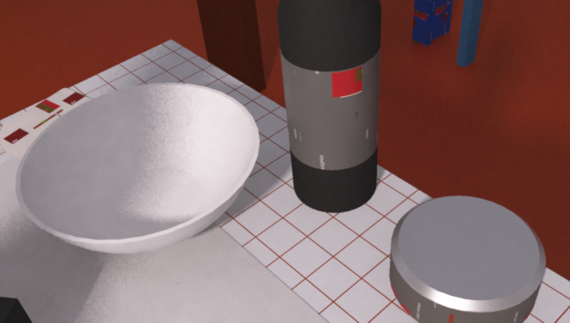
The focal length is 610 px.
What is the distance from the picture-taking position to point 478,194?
1.483 meters

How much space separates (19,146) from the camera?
501mm

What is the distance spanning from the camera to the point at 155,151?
18.50 inches

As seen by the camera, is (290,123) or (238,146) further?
(238,146)

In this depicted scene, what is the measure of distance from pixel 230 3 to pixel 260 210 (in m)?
1.365

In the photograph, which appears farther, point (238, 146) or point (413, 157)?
point (413, 157)

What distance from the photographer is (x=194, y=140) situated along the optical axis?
466 millimetres

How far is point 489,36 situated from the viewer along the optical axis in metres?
2.017

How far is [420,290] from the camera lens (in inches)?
12.92

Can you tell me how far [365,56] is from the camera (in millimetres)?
345

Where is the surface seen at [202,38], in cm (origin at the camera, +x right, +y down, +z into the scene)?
(-29.1, -43.4, 215.7)

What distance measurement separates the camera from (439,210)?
366mm

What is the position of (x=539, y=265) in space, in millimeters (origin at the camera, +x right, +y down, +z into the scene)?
(138, 56, 331)

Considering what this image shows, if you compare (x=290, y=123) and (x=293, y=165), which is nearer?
(x=290, y=123)

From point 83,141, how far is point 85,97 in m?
0.108

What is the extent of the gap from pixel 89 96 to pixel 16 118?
6.4cm

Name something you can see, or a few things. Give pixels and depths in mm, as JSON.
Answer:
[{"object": "can", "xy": [465, 262], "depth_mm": 336}, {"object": "card", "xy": [37, 121], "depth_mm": 526}, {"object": "bowl", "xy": [138, 167], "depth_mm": 463}]

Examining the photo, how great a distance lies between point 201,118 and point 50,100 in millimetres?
172
